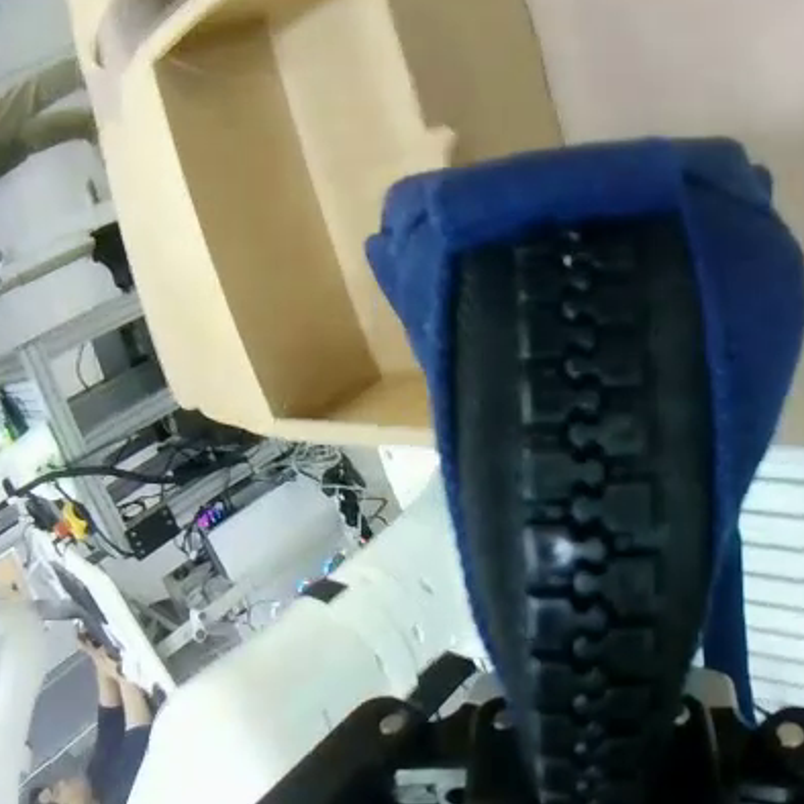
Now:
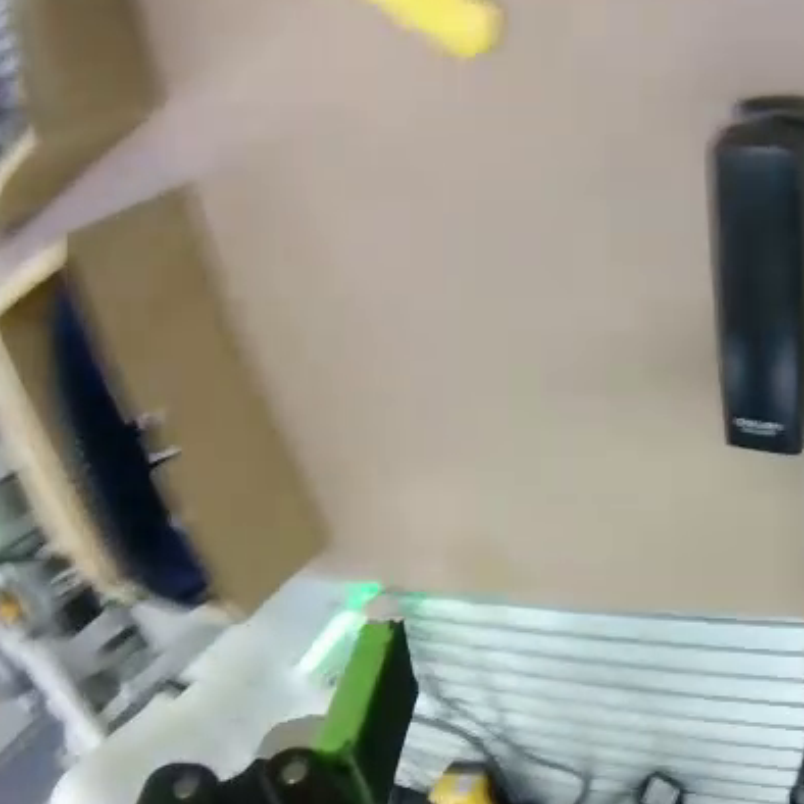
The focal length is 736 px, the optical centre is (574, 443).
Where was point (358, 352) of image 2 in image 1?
[777, 98]
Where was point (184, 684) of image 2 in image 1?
[342, 584]
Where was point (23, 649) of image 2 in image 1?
[84, 570]
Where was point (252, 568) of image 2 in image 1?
hidden
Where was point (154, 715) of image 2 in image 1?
[297, 621]
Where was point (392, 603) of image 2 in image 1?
hidden
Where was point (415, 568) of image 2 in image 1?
hidden
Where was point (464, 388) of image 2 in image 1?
out of view
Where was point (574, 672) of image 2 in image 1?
out of view
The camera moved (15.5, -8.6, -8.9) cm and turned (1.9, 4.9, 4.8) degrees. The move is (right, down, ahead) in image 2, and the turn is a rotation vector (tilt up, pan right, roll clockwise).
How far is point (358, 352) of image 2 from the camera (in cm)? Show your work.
Same point in image 1: (777, 98)
Lens distortion: too large to triangulate
Depth by eye ≈ 35.8 cm
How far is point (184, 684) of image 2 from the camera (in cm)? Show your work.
Same point in image 1: (342, 584)
Lens distortion: too large to triangulate
Depth by eye ≈ 61.4 cm
